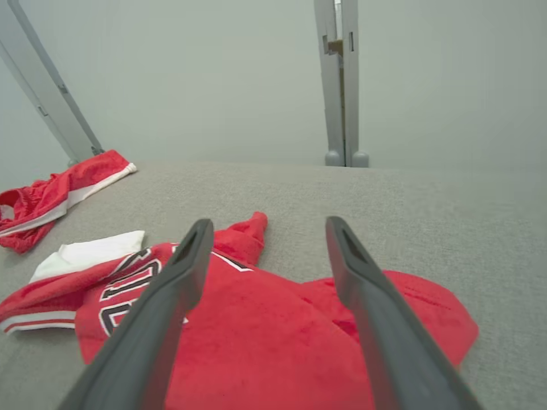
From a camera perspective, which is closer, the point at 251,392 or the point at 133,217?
the point at 251,392

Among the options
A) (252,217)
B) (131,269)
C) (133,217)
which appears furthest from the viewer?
(133,217)

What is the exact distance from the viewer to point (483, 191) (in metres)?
0.330

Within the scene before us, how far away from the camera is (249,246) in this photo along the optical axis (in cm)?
27.5

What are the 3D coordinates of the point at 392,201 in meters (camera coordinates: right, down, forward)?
(0.141, -0.004, 0.337)

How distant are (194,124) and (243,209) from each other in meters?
0.577

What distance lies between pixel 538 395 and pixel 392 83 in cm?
54.4

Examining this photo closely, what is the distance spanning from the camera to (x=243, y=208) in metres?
0.376

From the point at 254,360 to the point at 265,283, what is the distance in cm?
5.3

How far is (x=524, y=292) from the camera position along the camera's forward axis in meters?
0.225

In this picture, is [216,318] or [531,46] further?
[531,46]

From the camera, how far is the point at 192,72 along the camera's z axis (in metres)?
0.736

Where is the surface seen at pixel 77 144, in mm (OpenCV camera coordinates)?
(-780, -240, 1070)

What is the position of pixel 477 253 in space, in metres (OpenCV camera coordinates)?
(0.185, 0.044, 0.260)

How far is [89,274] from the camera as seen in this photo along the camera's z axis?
243 millimetres

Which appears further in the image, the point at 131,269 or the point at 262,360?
the point at 131,269

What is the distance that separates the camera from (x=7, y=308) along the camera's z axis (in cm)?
25.8

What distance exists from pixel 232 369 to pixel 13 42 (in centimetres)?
124.3

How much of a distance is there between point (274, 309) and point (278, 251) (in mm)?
101

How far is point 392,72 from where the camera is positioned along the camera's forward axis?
22.01 inches

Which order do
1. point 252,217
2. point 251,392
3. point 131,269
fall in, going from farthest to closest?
point 252,217
point 131,269
point 251,392

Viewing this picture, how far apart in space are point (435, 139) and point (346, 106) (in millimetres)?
199

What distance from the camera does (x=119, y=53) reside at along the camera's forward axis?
79.6 cm
